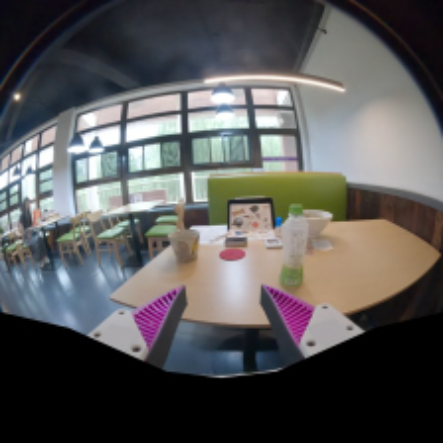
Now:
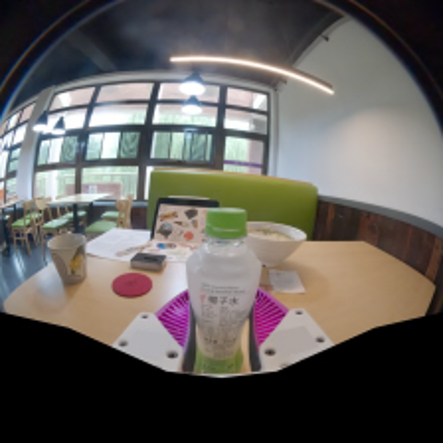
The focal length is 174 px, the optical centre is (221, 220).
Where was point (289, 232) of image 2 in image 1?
[322, 214]
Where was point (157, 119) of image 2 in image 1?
[192, 127]
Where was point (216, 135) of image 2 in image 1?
[251, 135]
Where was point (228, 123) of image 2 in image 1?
[259, 122]
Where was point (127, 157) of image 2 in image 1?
[171, 165]
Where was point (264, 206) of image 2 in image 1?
[304, 197]
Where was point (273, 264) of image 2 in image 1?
[314, 236]
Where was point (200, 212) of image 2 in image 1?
[261, 207]
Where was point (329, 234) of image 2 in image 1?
[359, 216]
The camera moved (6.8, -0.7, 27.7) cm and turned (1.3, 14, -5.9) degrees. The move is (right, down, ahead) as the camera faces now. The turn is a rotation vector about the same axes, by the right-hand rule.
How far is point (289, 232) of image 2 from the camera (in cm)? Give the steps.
In image 1: (322, 214)
Lens distortion: too large to triangulate
Depth ≈ 53.3 cm
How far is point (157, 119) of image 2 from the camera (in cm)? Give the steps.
In image 1: (192, 127)
Lens distortion: too large to triangulate
Depth ≈ 266.3 cm
